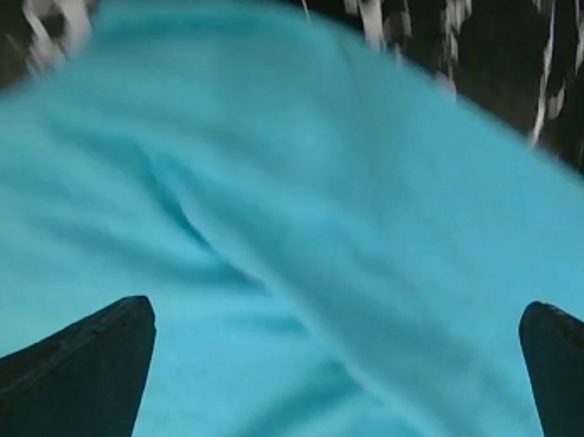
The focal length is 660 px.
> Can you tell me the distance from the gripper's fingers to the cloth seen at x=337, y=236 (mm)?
approximately 101 mm
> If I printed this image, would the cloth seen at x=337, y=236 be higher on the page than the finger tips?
yes
